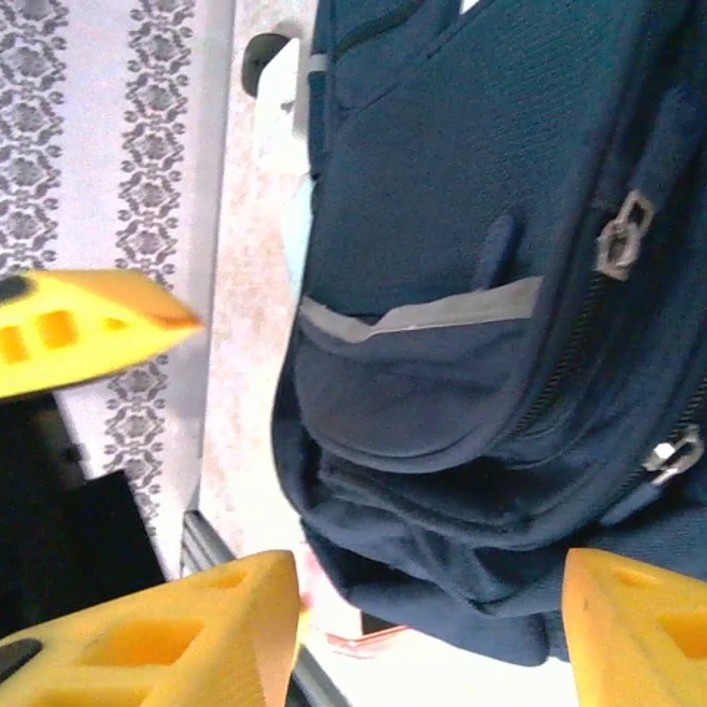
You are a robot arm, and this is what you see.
Which side of the bag at x=598, y=315 are the gripper jaws on in the image, right or left?
left
Image-space vertical direction needed to move the bag at x=598, y=315 onto the partly zipper at x=641, y=492: up or down?
down
gripper close to the partly zipper at x=641, y=492: should it move right or left to line up?
right
